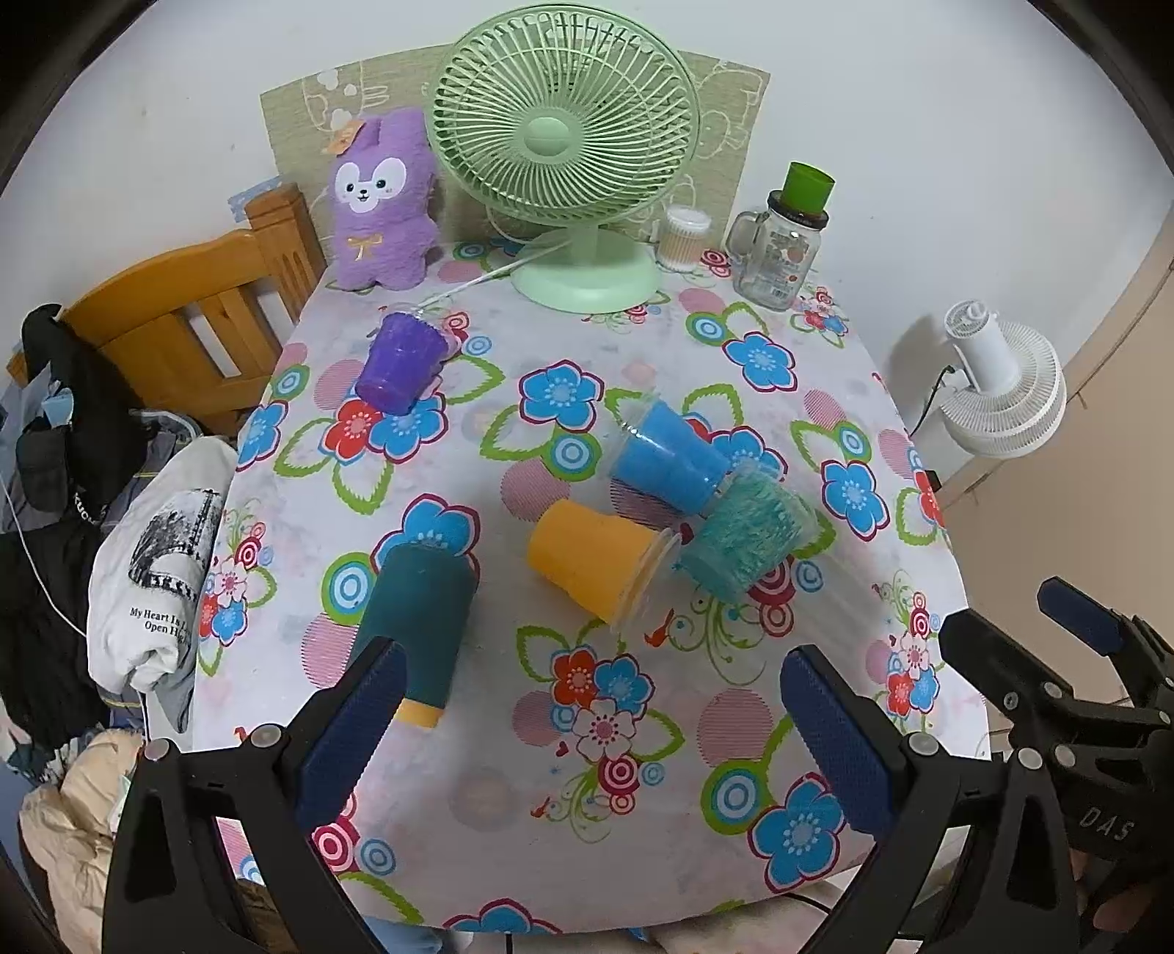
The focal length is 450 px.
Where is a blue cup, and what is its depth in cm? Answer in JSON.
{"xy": [662, 459], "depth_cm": 30.6}
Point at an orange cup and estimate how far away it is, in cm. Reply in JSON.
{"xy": [605, 561], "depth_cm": 26.0}
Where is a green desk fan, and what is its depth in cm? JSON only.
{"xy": [536, 144], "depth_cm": 24.7}
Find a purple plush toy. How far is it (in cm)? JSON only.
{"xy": [381, 180], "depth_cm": 34.8}
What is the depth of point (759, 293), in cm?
47.2
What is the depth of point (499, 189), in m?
0.298
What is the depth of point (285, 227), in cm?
38.1
